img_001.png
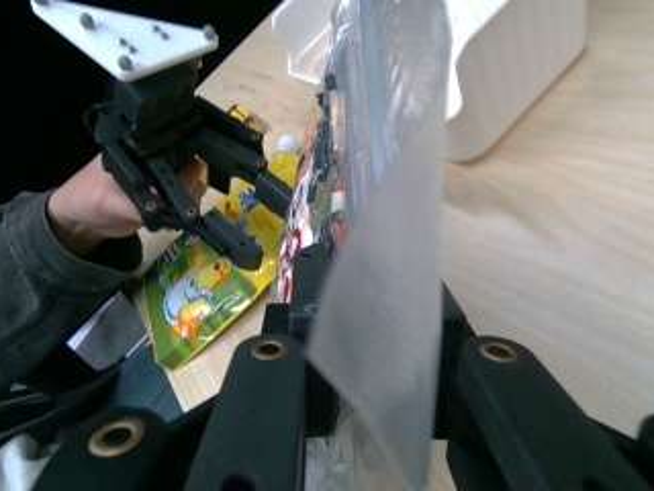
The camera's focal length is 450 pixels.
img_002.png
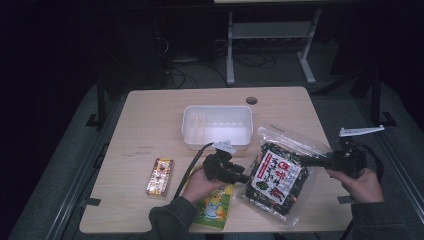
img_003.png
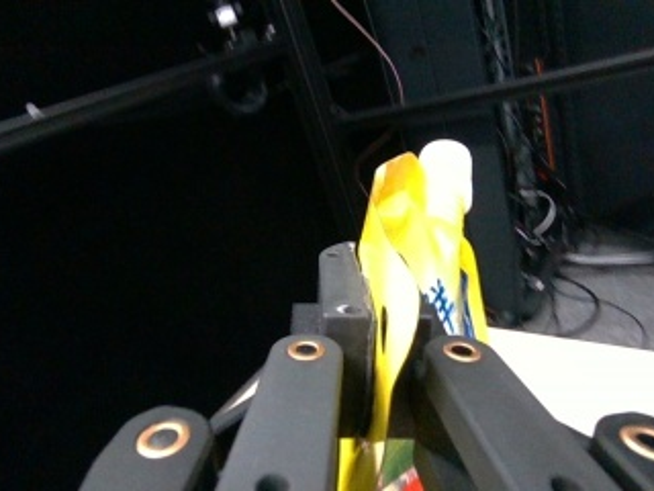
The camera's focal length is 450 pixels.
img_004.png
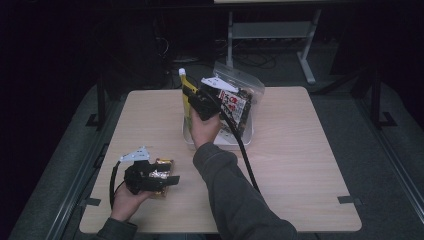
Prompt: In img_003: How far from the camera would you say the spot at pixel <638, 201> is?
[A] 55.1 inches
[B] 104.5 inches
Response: [A]

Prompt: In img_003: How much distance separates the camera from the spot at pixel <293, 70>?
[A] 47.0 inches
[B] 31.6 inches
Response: [A]

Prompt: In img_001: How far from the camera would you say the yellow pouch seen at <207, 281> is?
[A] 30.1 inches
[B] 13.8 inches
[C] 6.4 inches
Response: [B]

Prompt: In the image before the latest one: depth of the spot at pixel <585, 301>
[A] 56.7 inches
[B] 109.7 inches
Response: [A]

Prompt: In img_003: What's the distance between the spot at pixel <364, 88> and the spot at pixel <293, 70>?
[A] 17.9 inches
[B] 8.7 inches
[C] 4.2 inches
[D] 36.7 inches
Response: [B]

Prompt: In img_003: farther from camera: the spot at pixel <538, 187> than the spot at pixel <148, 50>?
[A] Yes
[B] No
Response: [A]

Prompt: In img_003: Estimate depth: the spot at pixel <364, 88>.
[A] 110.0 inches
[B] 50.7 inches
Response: [B]

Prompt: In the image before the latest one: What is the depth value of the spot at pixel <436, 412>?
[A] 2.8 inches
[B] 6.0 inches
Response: [A]

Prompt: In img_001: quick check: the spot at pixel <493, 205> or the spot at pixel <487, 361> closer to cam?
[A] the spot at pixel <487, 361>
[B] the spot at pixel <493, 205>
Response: [A]

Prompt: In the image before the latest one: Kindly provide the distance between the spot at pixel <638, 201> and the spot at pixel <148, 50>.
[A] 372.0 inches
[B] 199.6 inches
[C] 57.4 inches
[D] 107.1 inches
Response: [C]

